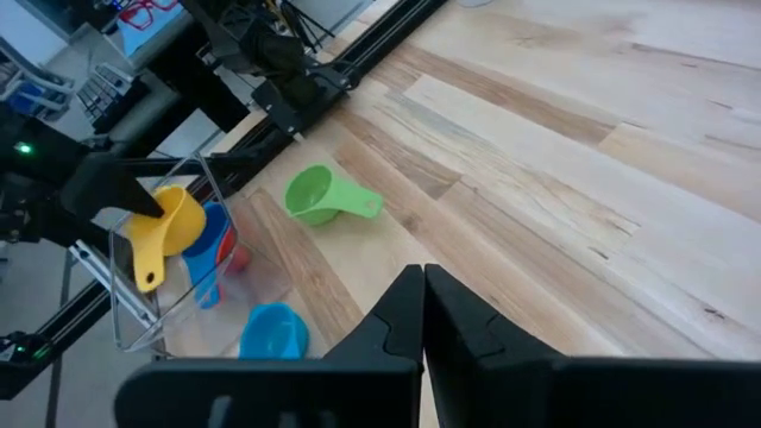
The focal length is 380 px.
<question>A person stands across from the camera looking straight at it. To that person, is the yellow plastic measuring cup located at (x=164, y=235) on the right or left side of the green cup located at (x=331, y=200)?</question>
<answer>right</answer>
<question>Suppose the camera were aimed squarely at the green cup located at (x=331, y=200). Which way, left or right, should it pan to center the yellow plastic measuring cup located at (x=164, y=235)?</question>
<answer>left</answer>
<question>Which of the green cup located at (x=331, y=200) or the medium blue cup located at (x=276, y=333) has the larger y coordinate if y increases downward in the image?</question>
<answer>the medium blue cup</answer>
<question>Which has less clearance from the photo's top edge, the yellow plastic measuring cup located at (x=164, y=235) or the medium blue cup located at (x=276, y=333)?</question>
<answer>the yellow plastic measuring cup</answer>
